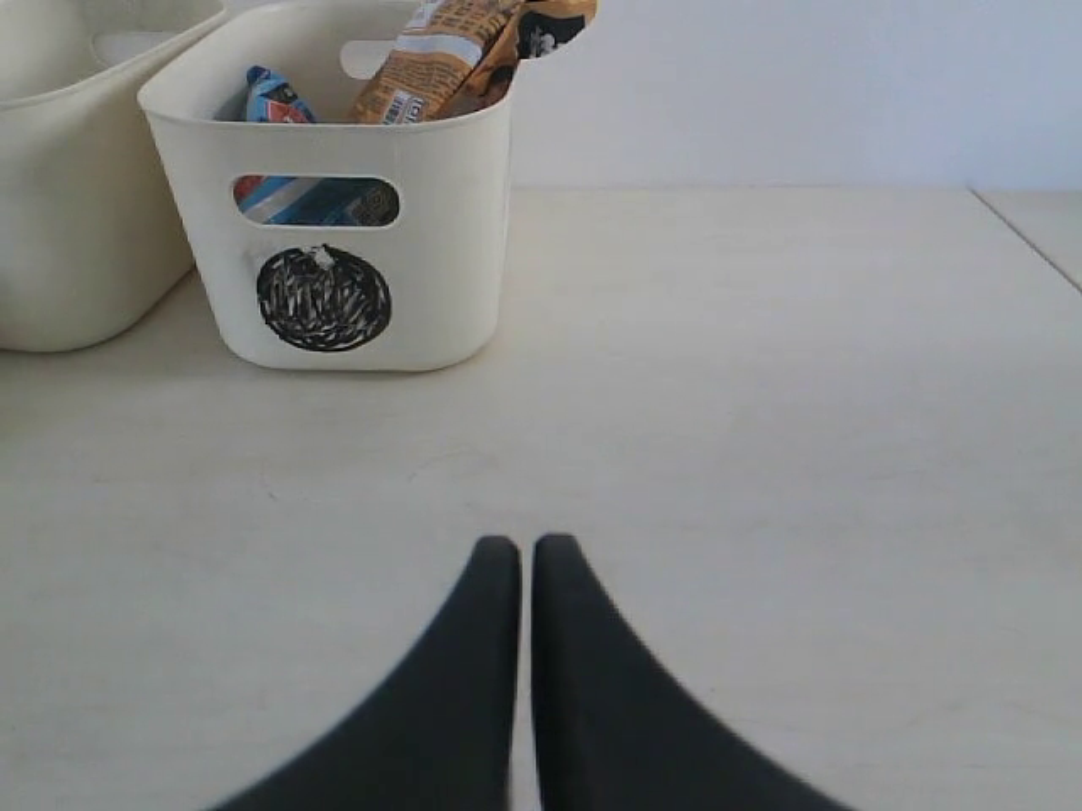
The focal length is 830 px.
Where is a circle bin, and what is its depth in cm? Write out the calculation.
Position in the image: (399, 296)
Edge pixels: (173, 185), (508, 185)
Size in pixels = 508 − 173 = 335 px
True size ≈ 16.3 cm
Depth = focal length × true size / size in pixels = 830 × 16.3 / 335 = 40.4 cm
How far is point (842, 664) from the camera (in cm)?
31.0
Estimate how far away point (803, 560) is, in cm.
35.2
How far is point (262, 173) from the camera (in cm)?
38.1
